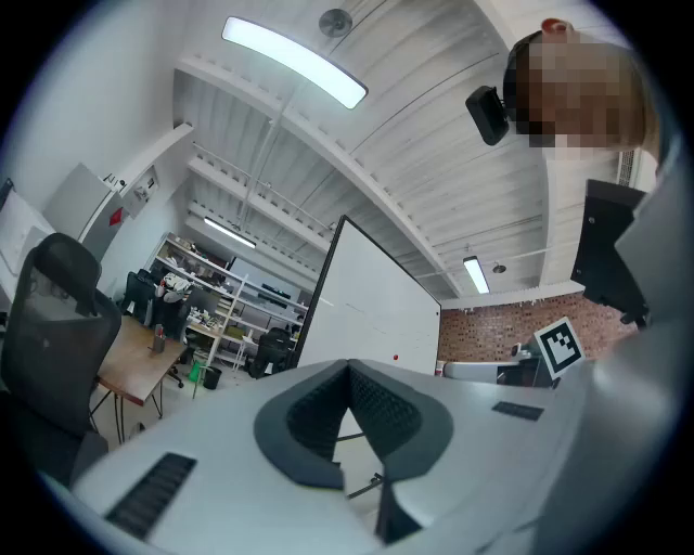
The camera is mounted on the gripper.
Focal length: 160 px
How long would a straight line from the surface at (219, 352) to the surface at (256, 299) be (feet)? Leave out the unit.
Answer: 9.1
Is it the case that the surface at (219, 352) is closer to the camera than the surface at (485, 267)? (yes/no)
Answer: no
What's the depth of the surface at (451, 155) in this frame (feet)? Leave out the unit.
Answer: 4.7
Between the surface at (262, 356) and the surface at (256, 299), which is at greater depth?
Answer: surface at (256, 299)
How far is the surface at (214, 165) from me, looking through this camera (feet)? Leave out the unit.
Answer: 7.1
What distance is the surface at (445, 144) from the camera at (feet)? Leave out the unit.
Answer: 4.4
